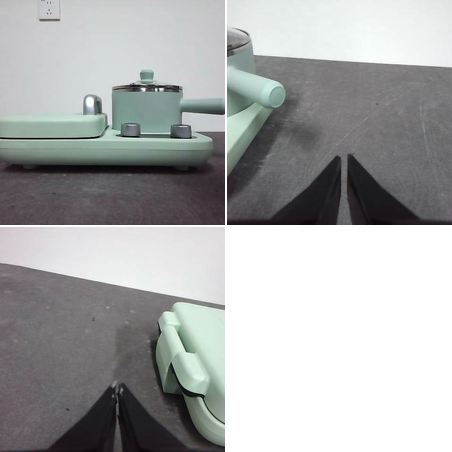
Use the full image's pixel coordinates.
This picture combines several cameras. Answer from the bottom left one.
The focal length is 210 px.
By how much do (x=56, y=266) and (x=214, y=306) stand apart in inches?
20.72

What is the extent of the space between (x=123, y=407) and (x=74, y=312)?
0.408 metres

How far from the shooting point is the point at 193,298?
28.54 inches

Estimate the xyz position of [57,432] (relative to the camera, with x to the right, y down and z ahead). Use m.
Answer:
(-0.058, 0.099, 0.228)

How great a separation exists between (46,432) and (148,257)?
590mm

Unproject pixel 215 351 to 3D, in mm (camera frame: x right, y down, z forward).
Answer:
(125, 14, 256)

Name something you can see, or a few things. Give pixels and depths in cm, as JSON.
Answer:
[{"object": "griddle", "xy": [217, 362], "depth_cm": 23.6}]

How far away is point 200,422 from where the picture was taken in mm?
225

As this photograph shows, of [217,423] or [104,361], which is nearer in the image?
[217,423]

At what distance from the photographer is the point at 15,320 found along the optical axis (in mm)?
406

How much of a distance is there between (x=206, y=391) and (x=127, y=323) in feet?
0.914

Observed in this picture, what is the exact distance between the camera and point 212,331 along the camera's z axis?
305 mm

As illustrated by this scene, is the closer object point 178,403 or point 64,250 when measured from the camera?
point 178,403

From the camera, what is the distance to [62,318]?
444 mm

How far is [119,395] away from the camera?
10.3 cm

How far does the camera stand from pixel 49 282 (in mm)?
617

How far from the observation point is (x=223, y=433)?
20.6cm

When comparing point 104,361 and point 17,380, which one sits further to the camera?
point 104,361
